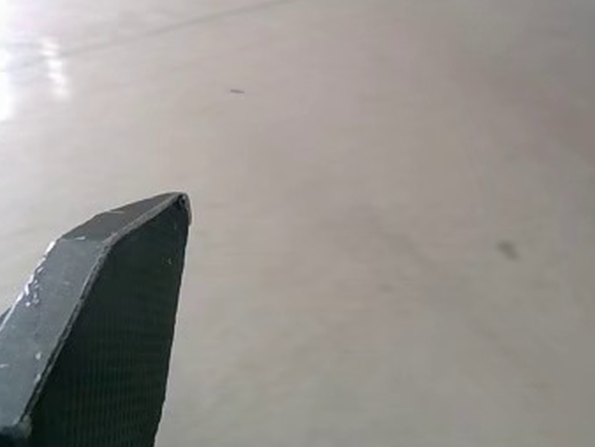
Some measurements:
Question: If I'm looking through this camera, how far away is the point at x=345, y=263?
Answer: 0.224 metres

Question: How far is the point at x=565, y=117 from where the picture was taken?
Answer: 0.297 metres

Question: The point at x=565, y=117 from the point at x=345, y=263, distance?
Answer: 0.139 metres

Question: What's the z-distance of the point at x=282, y=18 from the camera?
Answer: 0.347 metres

Question: Which one is deeper in the image, the point at x=67, y=189 or the point at x=118, y=102?
Answer: The point at x=118, y=102

Question: If you measured straight from the point at x=282, y=18 to the point at x=67, y=189 with a ruler, what would you get?
Answer: 0.157 metres

Question: distance camera the point at x=231, y=432
Answer: 0.176 metres

